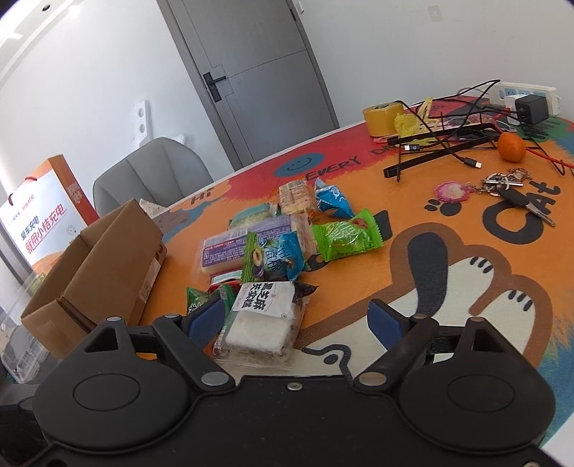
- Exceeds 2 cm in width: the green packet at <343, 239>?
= yep
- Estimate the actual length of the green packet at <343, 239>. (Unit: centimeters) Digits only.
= 6
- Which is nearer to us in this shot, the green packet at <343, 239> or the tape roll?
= green packet
